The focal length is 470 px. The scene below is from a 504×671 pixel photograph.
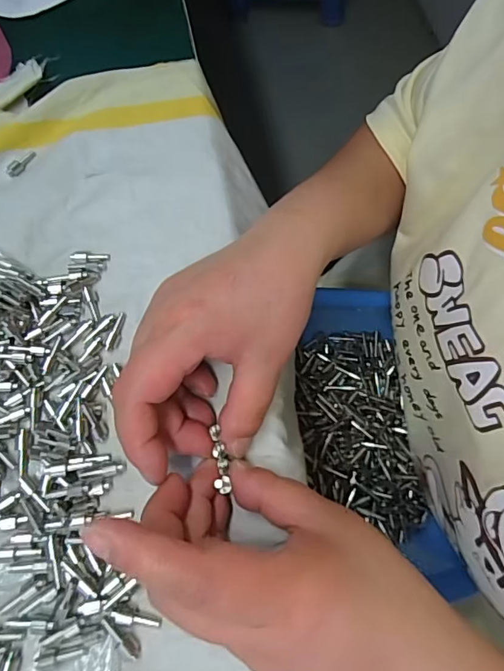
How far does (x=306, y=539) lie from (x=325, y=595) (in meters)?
0.022

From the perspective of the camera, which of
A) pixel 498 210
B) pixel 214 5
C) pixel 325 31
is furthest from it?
pixel 325 31

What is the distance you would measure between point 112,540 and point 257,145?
75.41 inches

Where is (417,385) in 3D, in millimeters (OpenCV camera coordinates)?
(96, 26, 285)

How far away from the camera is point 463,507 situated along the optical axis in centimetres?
26.5

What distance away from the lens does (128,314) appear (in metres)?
0.276

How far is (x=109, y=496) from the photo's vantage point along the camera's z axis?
0.258 meters

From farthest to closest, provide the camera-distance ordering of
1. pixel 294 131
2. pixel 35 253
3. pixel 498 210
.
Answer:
pixel 294 131, pixel 35 253, pixel 498 210

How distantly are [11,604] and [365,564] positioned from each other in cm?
16.6

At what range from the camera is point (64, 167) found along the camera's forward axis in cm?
30.1

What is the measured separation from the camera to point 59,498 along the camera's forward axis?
0.252 metres

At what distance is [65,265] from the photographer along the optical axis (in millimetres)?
283

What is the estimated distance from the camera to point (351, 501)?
1.300 ft

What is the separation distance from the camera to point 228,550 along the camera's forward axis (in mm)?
187

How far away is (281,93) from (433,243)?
5.514 ft

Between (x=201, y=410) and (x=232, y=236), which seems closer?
(x=201, y=410)

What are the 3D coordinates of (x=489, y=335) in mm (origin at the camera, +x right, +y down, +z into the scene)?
(112, -2, 228)

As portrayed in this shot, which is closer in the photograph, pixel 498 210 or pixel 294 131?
pixel 498 210

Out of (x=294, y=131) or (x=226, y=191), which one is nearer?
(x=226, y=191)

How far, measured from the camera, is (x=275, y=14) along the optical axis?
133.6 centimetres

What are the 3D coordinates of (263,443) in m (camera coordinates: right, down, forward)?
(0.006, 0.053, 0.260)

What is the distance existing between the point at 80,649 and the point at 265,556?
0.115m

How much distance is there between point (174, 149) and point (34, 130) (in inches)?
3.85
